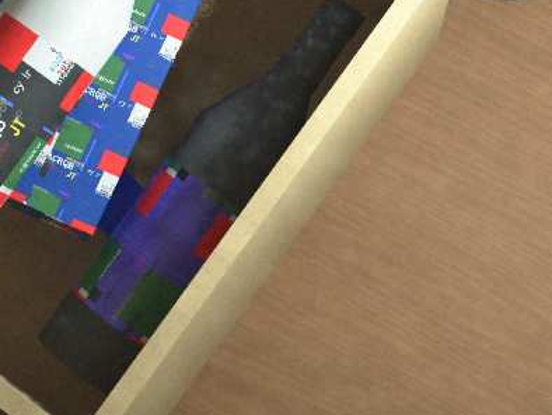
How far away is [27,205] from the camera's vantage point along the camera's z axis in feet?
3.943

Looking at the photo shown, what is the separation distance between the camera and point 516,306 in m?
1.333

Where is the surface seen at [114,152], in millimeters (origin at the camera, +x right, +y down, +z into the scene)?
(-107, -36, 1213)

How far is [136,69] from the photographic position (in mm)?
1220

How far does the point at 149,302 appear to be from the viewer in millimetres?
1206

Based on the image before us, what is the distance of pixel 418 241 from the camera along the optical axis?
1342 millimetres

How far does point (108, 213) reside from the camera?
128.8 centimetres

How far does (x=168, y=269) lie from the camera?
1.204 metres

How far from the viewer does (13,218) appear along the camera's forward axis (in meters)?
1.346

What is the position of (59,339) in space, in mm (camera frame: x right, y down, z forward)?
(-142, 87, 1214)

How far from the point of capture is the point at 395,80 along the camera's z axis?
1291 millimetres
